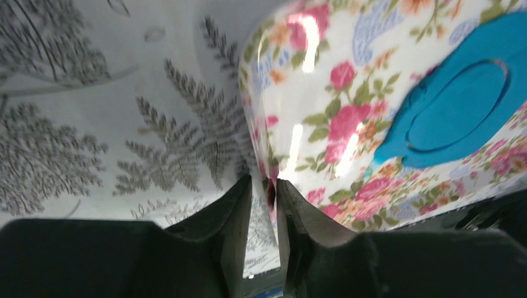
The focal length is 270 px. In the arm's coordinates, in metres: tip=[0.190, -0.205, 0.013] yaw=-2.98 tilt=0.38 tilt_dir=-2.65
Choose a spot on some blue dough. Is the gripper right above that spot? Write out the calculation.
Blue dough: pixel (465, 99)
Where the gripper would land: (258, 181)
Gap right in the picture ~ 0.129 m
Gap up in the picture ~ 0.032 m
Picture right, in the arm's axes = (cos(yaw), sin(yaw)) = (cos(-2.98), sin(-2.98)) = (-0.987, -0.161)
Picture up, in the arm's axes = (-sin(yaw), cos(yaw)) = (0.161, -0.987)
Move = gap right * picture right + gap up * picture up = 0.129 * (-0.987, -0.161) + 0.032 * (0.161, -0.987) = (-0.122, -0.052) m
Goal = tip + move = (0.190, -0.205) + (-0.122, -0.052) = (0.068, -0.257) m
Length of the move = sqrt((-0.122)**2 + (-0.052)**2) = 0.133 m
Lined up (within 0.02 m)? 0.133 >= 0.02, so no
